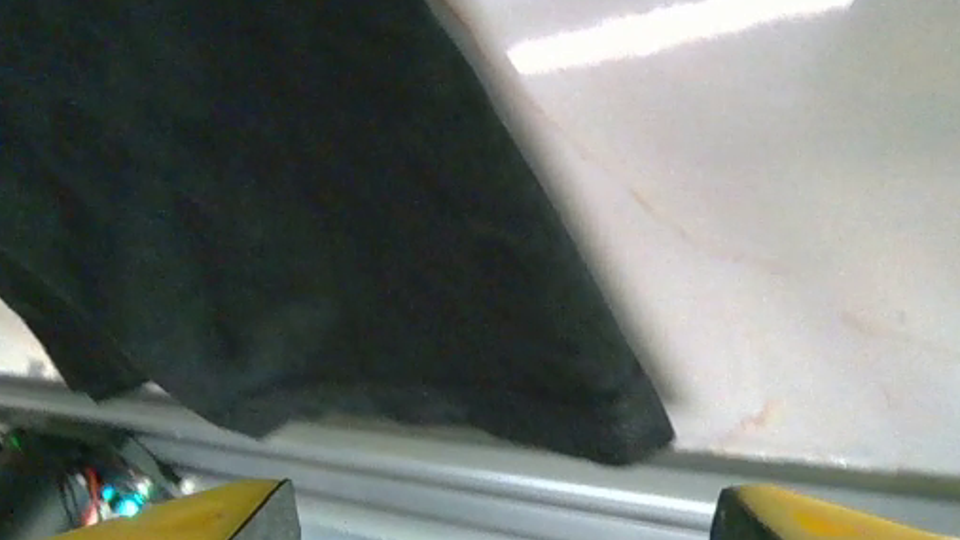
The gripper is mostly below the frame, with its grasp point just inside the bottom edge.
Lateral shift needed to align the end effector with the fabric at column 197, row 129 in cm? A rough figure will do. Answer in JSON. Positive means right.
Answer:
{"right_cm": -6}
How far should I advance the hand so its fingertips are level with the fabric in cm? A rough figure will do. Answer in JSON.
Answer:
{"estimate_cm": 8}
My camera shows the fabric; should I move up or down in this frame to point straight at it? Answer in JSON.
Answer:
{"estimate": "up"}
